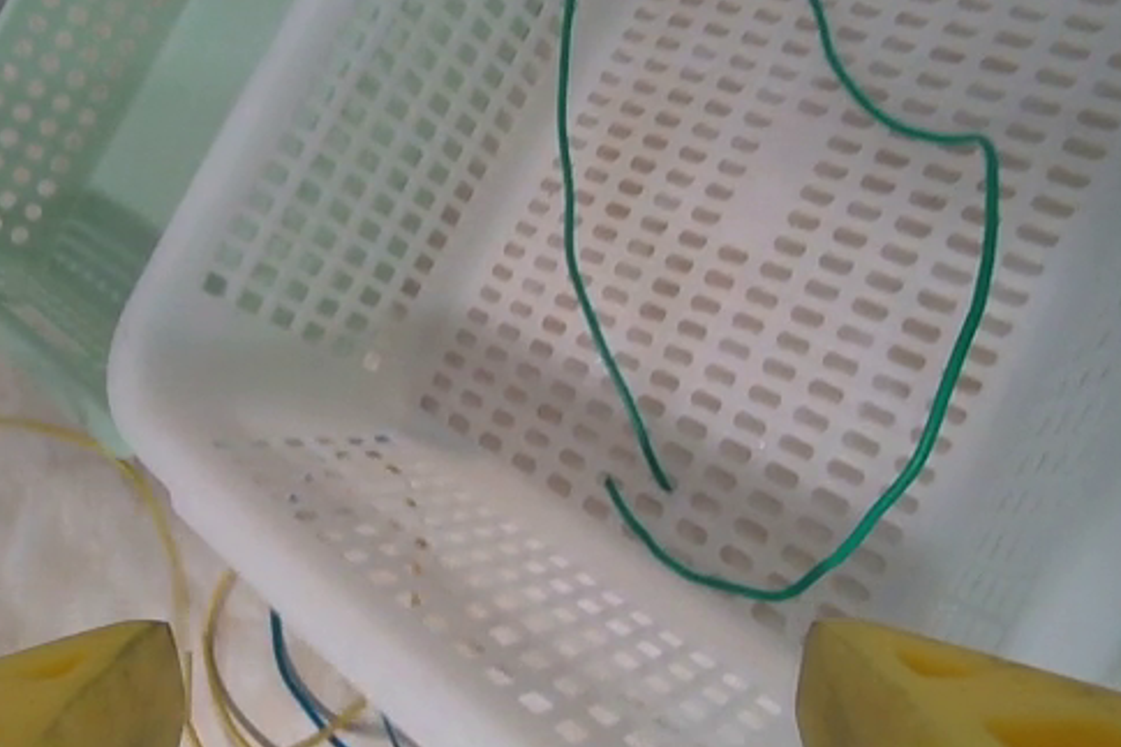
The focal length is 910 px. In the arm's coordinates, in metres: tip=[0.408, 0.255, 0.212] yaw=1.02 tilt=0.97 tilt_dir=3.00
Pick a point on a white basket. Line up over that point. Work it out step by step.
White basket: at (324, 429)
Spot straight below the gripper: (838, 690)
Error right in the image ~ -0.149 m
Error up in the image ~ 0.086 m
Image right, in the arm's axes = (cos(yaw), sin(yaw)) = (cos(1.02), sin(1.02)) = (0.523, 0.852)
Image up, in the arm's axes = (-sin(yaw), cos(yaw)) = (-0.852, 0.523)
Move = error right * image right + error up * image up = -0.149 * (0.523, 0.852) + 0.086 * (-0.852, 0.523) = (-0.151, -0.082) m
Target = tip + move = (0.408, 0.255) + (-0.151, -0.082) = (0.257, 0.173) m
Length of the move = sqrt((-0.151)**2 + (-0.082)**2) = 0.172 m
Lined up already (within 0.02 m)? 0.172 >= 0.02, so no
